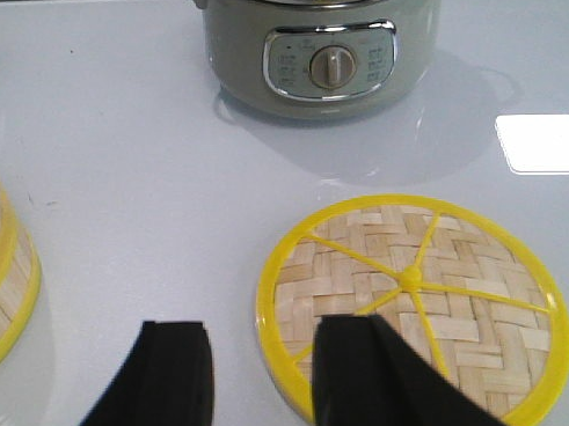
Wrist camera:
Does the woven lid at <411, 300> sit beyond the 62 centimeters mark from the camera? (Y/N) N
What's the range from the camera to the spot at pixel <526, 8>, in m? ~0.732 meters
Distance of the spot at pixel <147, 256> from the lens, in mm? ~482 millimeters
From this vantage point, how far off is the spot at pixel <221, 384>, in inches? ~16.0 inches
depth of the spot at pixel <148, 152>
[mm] ~571 millimeters
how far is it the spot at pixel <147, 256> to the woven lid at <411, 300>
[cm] ~22.0 centimeters
